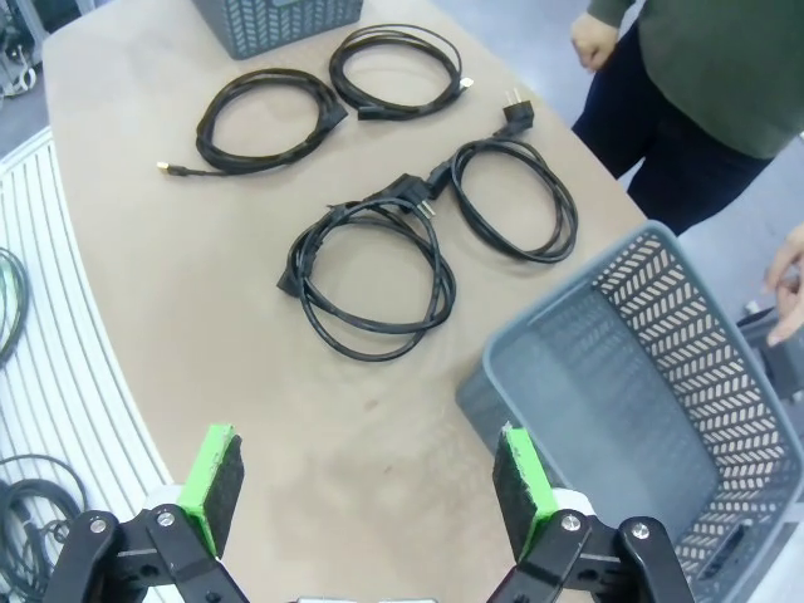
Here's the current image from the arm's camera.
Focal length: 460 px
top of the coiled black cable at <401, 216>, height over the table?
4.2cm.
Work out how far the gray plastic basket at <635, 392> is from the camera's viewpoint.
42.7cm.
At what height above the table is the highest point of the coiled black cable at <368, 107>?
2.2cm.
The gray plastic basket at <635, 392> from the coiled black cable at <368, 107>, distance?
43.6cm.
